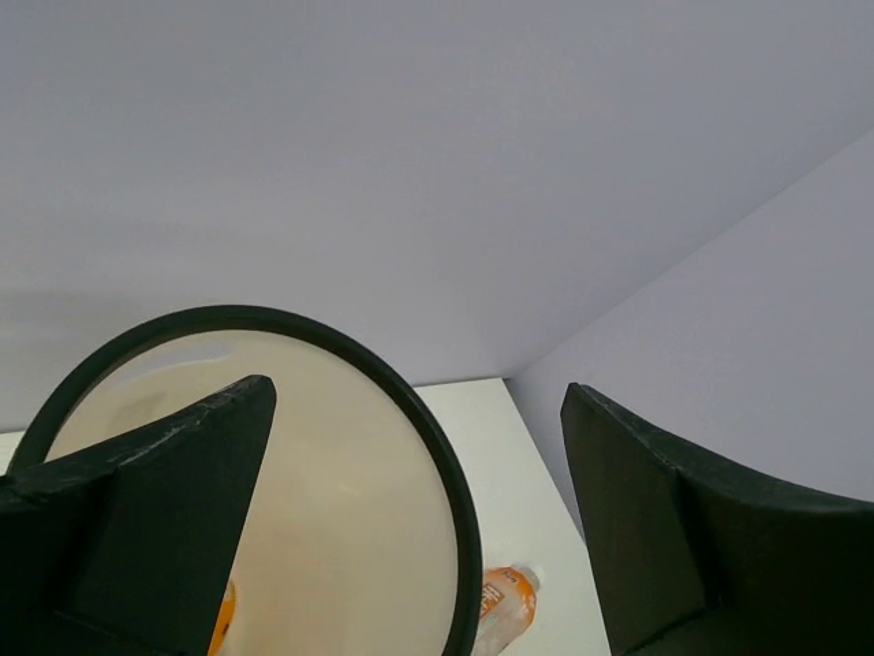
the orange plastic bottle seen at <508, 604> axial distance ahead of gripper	3.8 cm
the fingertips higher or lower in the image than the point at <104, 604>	higher
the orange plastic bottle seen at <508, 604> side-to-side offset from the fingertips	7.2 cm right
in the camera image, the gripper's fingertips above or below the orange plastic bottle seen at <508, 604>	above
